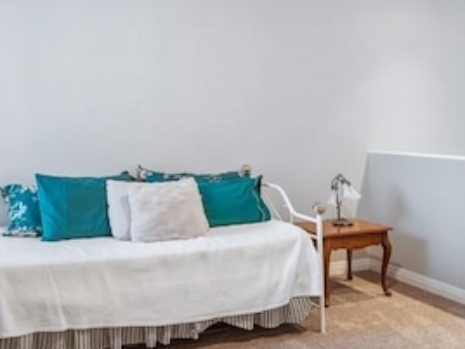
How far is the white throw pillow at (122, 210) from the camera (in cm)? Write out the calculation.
Edge pixels: (126, 180), (115, 238)
Actual span ≈ 36.8 cm
Span in pixels = √((126 - 115)² + (238 - 180)²) = 59 px
Focal length ≈ 550 px
Depth = focal length · actual span / span in pixels = 550 · 36.8 / 59 = 343.1 cm
